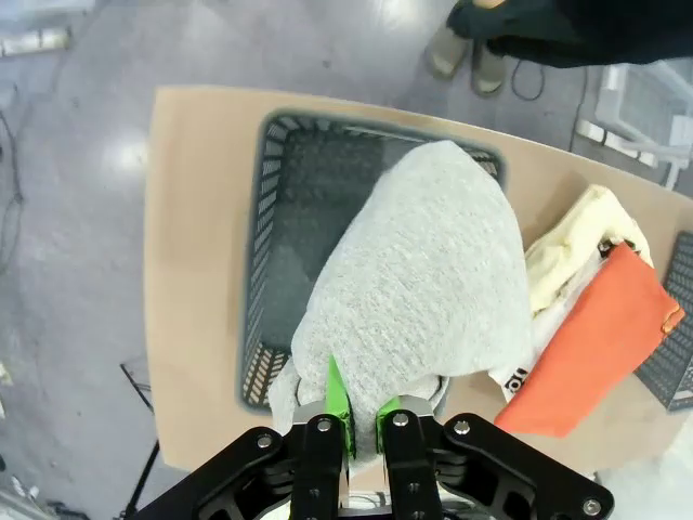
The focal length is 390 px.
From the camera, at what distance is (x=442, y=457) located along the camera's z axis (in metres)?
0.10

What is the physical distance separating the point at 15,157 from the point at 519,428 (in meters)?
1.88

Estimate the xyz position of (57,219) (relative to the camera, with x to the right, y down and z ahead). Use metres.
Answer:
(-1.148, -0.168, 1.271)

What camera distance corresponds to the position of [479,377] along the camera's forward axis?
0.54 m

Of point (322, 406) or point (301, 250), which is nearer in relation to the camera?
point (322, 406)

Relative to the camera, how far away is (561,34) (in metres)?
0.56

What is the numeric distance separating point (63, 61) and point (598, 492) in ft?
5.73

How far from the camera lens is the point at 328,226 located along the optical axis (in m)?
0.46

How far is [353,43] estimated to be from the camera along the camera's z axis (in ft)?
3.83

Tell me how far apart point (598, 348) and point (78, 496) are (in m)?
2.78

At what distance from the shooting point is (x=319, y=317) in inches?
5.26

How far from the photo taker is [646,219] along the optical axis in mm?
482

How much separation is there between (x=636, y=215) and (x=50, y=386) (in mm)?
2277

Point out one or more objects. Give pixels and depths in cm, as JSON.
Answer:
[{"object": "grey cloth", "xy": [422, 282], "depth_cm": 13.2}]

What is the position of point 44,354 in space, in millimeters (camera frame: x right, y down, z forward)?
(-1426, 446, 1442)

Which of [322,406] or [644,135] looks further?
[644,135]

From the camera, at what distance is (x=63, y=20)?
1.04m

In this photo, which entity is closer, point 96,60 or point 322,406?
point 322,406
